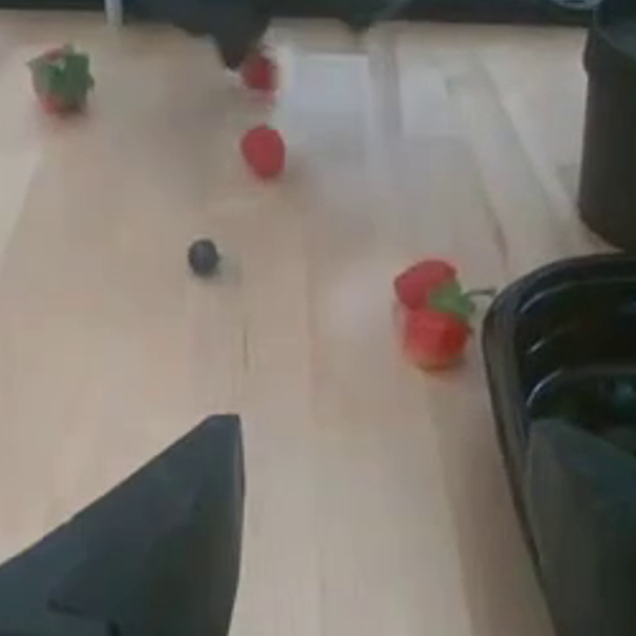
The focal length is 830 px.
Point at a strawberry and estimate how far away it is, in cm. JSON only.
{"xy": [62, 77], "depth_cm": 47.4}
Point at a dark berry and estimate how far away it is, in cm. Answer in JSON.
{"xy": [202, 253], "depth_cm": 37.8}
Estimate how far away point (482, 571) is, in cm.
27.5
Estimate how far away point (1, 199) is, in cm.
42.0
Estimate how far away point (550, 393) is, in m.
0.320
